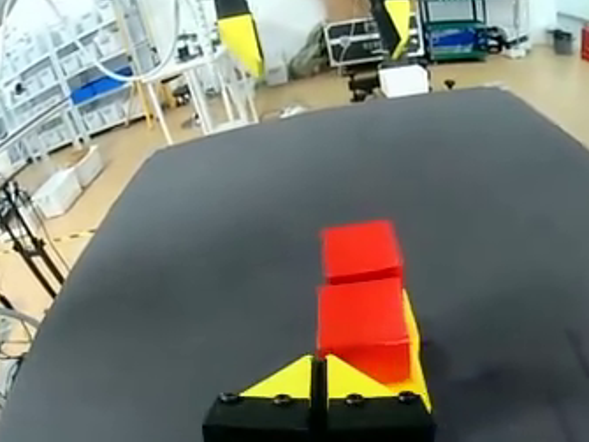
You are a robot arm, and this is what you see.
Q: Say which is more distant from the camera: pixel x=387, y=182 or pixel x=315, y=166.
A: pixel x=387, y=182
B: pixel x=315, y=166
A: B
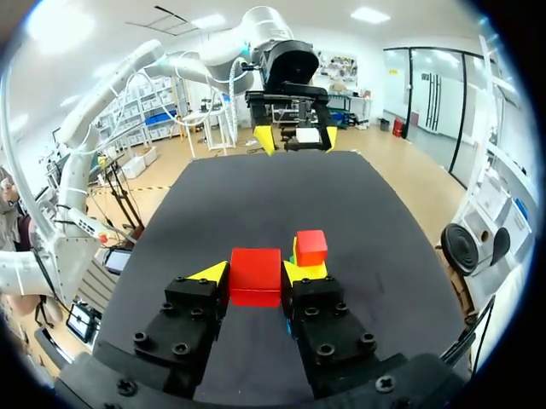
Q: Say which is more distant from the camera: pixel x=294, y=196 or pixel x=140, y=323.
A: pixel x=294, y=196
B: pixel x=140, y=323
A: A
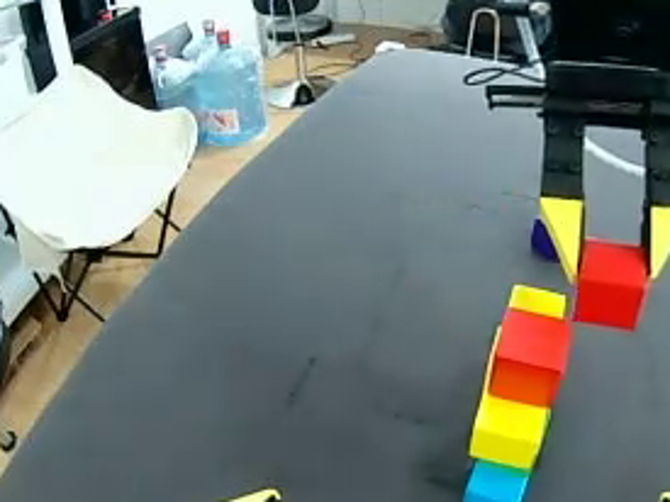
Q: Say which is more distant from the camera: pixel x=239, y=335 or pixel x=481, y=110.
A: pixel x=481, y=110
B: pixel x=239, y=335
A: A
